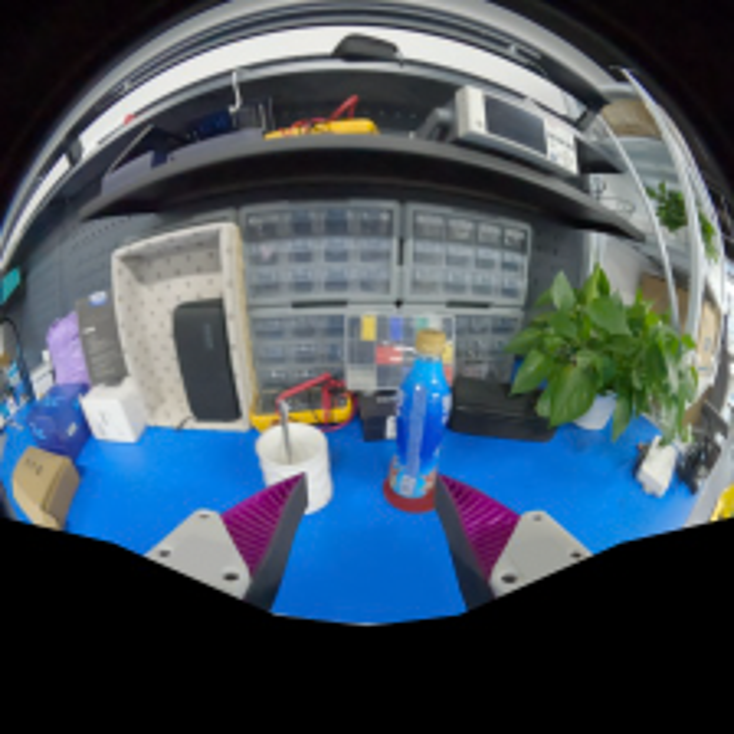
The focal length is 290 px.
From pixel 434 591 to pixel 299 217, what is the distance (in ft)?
1.82

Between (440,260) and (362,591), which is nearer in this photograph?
(362,591)

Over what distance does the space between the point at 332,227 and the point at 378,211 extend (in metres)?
0.08

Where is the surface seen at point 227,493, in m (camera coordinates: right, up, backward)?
(-0.195, -0.177, -0.332)

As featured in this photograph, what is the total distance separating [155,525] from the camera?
248 mm

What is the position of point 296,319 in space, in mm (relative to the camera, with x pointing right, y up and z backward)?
(-129, 82, -495)

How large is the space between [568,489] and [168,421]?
0.71 m

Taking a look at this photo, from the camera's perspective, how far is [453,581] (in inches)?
9.09

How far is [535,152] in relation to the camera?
250 mm

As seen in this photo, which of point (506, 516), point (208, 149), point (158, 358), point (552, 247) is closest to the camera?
point (506, 516)

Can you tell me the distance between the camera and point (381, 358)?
1.595ft

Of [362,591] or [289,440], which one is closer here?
[362,591]

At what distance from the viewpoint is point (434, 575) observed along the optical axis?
24.1cm

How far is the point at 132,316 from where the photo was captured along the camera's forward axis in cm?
38.6

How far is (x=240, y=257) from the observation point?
0.42 m

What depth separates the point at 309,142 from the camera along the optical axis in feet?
0.90

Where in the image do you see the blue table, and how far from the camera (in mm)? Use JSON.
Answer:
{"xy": [362, 558], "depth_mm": 264}

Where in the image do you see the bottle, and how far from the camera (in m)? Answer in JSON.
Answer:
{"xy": [417, 430], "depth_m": 0.299}

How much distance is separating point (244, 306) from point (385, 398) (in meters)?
0.29
